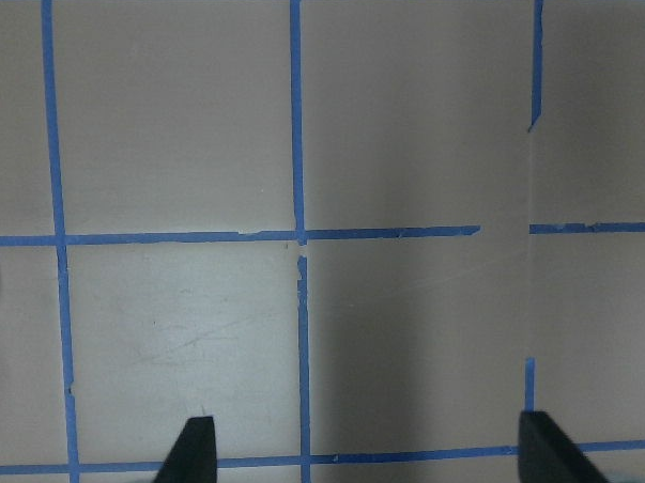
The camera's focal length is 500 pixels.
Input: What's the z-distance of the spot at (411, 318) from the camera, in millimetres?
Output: About 513 millimetres
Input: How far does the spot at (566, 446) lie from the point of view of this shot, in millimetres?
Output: About 121 millimetres
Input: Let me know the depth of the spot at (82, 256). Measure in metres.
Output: About 0.497 metres
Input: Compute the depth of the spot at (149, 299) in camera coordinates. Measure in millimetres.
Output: About 502 millimetres
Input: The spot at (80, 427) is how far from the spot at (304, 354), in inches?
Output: About 9.5 inches
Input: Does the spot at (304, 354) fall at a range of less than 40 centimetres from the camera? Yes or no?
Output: No
